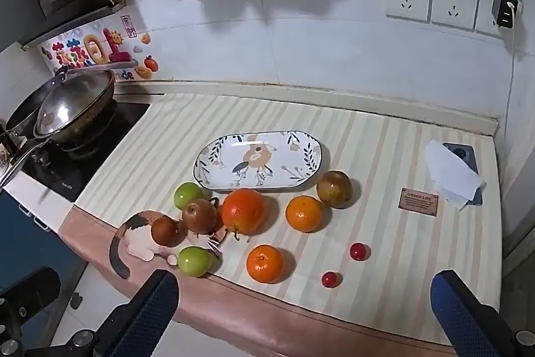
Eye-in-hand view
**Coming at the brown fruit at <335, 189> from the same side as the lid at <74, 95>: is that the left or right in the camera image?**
left

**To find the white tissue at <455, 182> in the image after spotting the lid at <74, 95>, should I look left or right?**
right

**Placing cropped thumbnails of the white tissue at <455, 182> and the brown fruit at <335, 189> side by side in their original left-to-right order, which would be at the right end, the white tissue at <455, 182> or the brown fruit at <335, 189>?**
the white tissue

